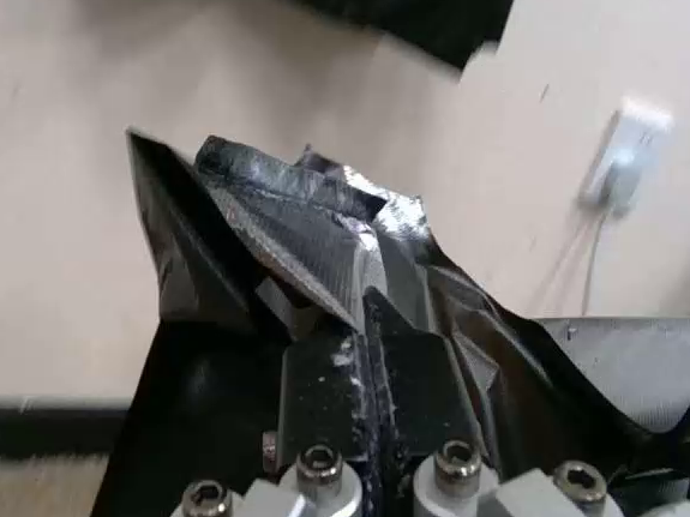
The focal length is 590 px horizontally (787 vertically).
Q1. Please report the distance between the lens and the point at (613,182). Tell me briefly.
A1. The point at (613,182) is at a depth of 0.640 metres.

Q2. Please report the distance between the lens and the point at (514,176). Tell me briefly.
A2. The point at (514,176) is at a depth of 0.603 metres.

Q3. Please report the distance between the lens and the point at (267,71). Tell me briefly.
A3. The point at (267,71) is at a depth of 0.483 metres.

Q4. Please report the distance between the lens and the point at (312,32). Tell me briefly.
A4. The point at (312,32) is at a depth of 0.483 metres.

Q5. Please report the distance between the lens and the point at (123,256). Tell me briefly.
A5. The point at (123,256) is at a depth of 0.517 metres.

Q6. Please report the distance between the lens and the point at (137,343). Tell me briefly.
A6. The point at (137,343) is at a depth of 0.559 metres.

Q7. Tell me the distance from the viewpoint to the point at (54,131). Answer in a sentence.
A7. In this image, the depth of the point at (54,131) is roughly 0.449 metres.

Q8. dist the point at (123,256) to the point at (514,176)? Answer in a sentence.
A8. The direct distance between the point at (123,256) and the point at (514,176) works out to 0.385 metres.

